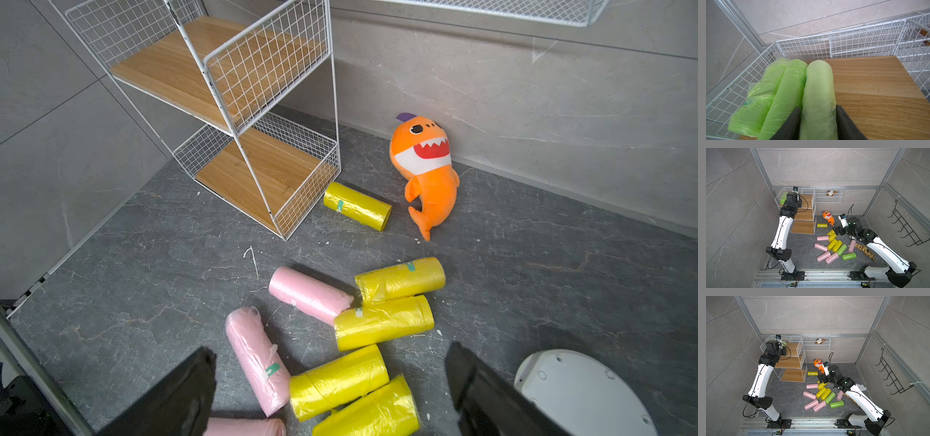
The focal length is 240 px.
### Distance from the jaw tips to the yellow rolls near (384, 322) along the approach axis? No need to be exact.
190 millimetres

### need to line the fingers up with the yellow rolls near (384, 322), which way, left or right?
Right

